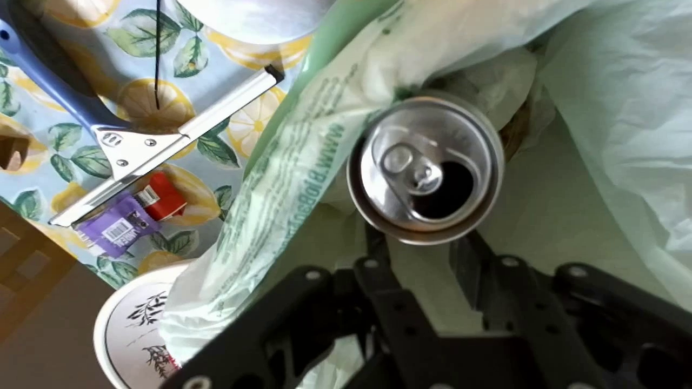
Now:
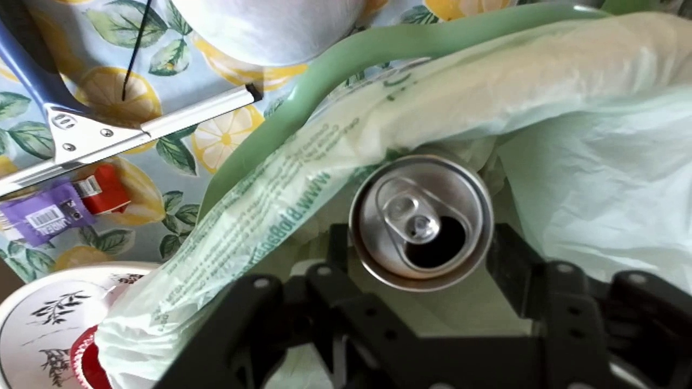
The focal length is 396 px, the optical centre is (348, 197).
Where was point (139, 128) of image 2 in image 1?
[178, 132]
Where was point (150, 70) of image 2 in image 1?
[175, 74]
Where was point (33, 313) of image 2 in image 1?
[129, 317]
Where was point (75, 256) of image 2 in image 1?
[153, 262]
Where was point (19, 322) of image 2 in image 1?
[119, 326]
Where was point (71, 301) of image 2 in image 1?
[158, 302]
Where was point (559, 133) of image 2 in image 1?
[603, 35]
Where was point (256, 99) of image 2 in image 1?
[278, 80]
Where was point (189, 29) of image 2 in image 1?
[200, 24]
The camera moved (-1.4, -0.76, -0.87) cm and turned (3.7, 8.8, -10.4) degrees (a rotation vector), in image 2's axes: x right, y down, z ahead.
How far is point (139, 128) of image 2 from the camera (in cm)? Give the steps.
Match in image 1: (178, 132)
Lens distortion: small
Corrected for the turn = (178, 132) rotated by (-3.7, -8.8, 10.4) degrees = (117, 117)
Parallax in x = 117 - 139 = -22 px
Pixels from centre = 117 - 348 = -231 px
Depth = (focal length * move right - pixels from centre * move ahead) / parallax = (396 * (-1.4) - (-231) * (-0.87)) / (-22) = (-554.4 - 200.97) / (-22) = -755.37 / (-22) = 34.3 cm
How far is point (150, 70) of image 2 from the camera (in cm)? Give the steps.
Match in image 1: (175, 74)
Lens distortion: small
Corrected for the turn = (175, 74) rotated by (-3.7, -8.8, 10.4) degrees = (127, 57)
Parallax in x = 127 - 150 = -23 px
Pixels from centre = 127 - 348 = -221 px
Depth = (focal length * move right - pixels from centre * move ahead) / parallax = (396 * (-1.4) - (-221) * (-0.87)) / (-23) = (-554.4 - 192.27) / (-23) = -746.67 / (-23) = 32.5 cm
